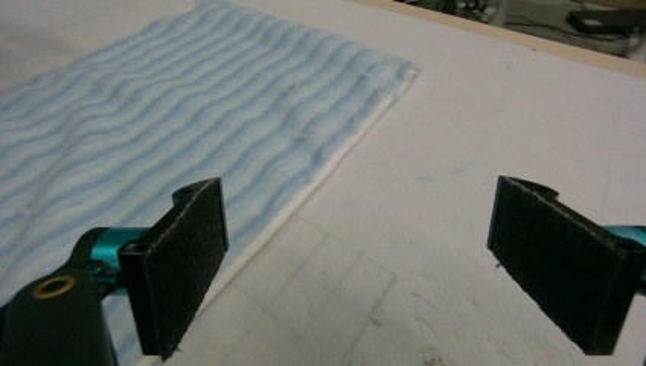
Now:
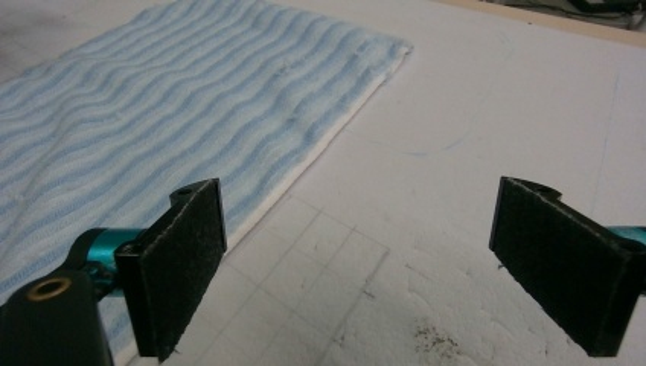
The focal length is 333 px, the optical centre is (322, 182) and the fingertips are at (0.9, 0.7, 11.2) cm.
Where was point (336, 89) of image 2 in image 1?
[344, 109]
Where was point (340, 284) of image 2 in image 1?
[347, 310]
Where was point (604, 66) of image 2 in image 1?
[606, 96]
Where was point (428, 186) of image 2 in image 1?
[435, 212]
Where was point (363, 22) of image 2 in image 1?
[370, 41]
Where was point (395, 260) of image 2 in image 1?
[401, 287]
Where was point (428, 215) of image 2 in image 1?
[435, 242]
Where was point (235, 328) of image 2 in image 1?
[241, 353]
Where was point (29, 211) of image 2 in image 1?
[35, 224]
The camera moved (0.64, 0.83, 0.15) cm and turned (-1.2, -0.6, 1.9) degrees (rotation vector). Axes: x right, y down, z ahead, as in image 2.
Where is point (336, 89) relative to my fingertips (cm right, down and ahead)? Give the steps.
Match in image 1: (344, 109)
Lens distortion: small
Corrected for the turn = (344, 109) rotated by (1.2, 0.6, -1.9) degrees = (345, 101)
Disparity in y = 101 - 89 = 12 px
Pixels from centre = 101 - 182 = -81 px
Depth = (focal length * move down - pixels from centre * move ahead) / disparity = (333 * 0.83 - (-81) * 0.15) / 12 = (276.39 - (-12.15)) / 12 = 288.54 / 12 = 24.0 cm
Right of the camera = (x - centre x) * depth / focal length = (336 - 322) * 24.0 / 333 = 1.0 cm
Down from the camera = (y - centre y) * depth / focal length = (89 - 182) * 24.0 / 333 = -6.7 cm
Offset = (right, down, depth) - fingertips = (1.0, -6.7, 24.0) - (0.9, 0.7, 11.2) = (0.1, -7.4, 12.8) cm
Between the fingers? no
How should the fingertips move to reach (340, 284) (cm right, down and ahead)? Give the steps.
Match in image 1: (347, 310)
Lens distortion: small
Corrected for the turn = (347, 310) rotated by (1.2, 0.6, -1.9) degrees = (354, 301)
Disparity in y = 301 - 284 = 17 px
Pixels from centre = 301 - 182 = 119 px
Depth = (focal length * move down - pixels from centre * move ahead) / disparity = (333 * 0.83 - 119 * 0.15) / 17 = (276.39 - 17.85) / 17 = 258.54 / 17 = 15.2 cm
Right of the camera = (x - centre x) * depth / focal length = (340 - 322) * 15.2 / 333 = 0.8 cm
Down from the camera = (y - centre y) * depth / focal length = (284 - 182) * 15.2 / 333 = 4.7 cm
Offset = (right, down, depth) - fingertips = (0.8, 4.7, 15.2) - (0.9, 0.7, 11.2) = (-0.1, 4.0, 4.0) cm
Between the fingers? no
